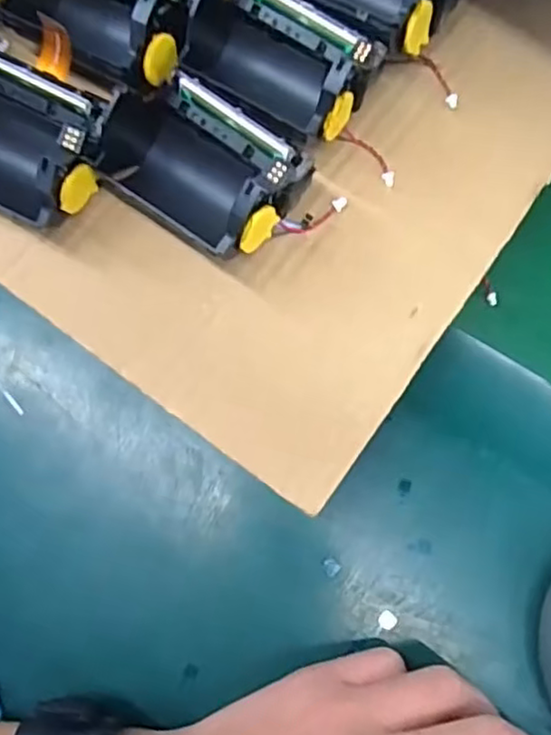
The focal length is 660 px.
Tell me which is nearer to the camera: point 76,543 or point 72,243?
point 72,243

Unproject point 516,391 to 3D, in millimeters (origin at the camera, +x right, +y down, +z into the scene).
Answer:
(112, 11, 310)

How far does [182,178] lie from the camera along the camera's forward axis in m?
0.268

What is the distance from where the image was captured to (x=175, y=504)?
30.4 centimetres

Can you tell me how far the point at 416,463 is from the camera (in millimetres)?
306

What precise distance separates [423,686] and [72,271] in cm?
21.5

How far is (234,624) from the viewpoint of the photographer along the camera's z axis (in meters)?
0.294

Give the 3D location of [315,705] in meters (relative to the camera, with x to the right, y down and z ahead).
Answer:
(0.015, 0.129, 0.252)

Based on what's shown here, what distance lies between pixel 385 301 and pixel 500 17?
0.495ft

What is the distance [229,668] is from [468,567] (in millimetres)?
115

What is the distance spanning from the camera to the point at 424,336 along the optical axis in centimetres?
27.2

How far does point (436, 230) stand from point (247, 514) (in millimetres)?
150

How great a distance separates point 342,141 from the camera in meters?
0.287

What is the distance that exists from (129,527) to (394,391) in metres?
0.137

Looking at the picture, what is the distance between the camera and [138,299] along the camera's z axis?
0.876ft

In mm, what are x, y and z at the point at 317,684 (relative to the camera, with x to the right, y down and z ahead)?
(17, 125, 261)

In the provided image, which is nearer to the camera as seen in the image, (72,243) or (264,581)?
(72,243)

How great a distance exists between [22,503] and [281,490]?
0.438 feet

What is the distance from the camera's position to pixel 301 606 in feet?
0.969

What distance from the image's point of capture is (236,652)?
29.1 centimetres

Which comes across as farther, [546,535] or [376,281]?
[546,535]
